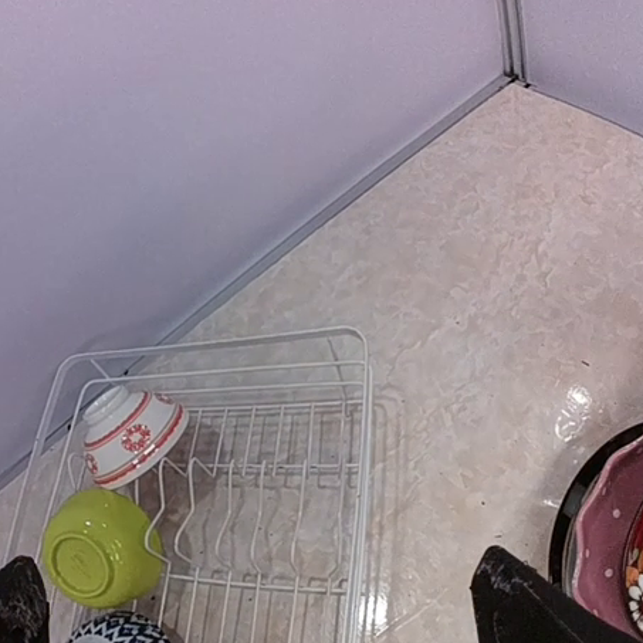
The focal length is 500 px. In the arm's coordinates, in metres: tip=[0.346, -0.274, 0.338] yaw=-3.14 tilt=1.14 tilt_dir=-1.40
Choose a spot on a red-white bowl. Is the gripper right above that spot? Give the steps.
Red-white bowl: pixel (131, 435)
Spot straight below the gripper: (398, 634)
Gap right in the picture ≈ -0.190 m
Gap up in the picture ≈ 0.168 m
Picture right, in the arm's axes = (cos(yaw), sin(yaw)) = (cos(-3.14), sin(-3.14)) = (-1.000, -0.002)
Picture up, in the arm's axes = (-sin(yaw), cos(yaw)) = (0.002, -1.000)
Move = gap right · picture right + gap up · picture up = -0.190 · (-1.000, -0.002) + 0.168 · (0.002, -1.000) = (0.190, -0.168) m
Goal = tip + move = (0.346, -0.274) + (0.190, -0.168) = (0.536, -0.442) m
Distance to move = √(0.190² + (-0.168)²) = 0.254 m
Lined up (within 0.02 m)? 0.254 ≥ 0.02, so no
